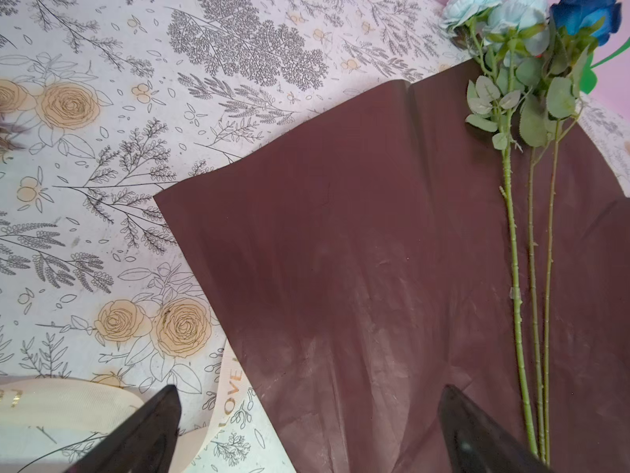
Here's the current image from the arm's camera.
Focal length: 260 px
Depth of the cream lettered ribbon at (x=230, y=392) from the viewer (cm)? 18.3 centimeters, roughly.
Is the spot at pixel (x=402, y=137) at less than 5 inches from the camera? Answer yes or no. no
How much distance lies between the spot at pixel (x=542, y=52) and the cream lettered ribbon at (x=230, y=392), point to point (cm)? Looks like 50.4 centimeters.
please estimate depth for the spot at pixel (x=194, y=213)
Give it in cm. About 21.0 centimeters.
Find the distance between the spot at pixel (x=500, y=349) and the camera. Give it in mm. Looks like 262 millimeters.
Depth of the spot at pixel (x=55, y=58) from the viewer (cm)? 21.2 centimeters or so.
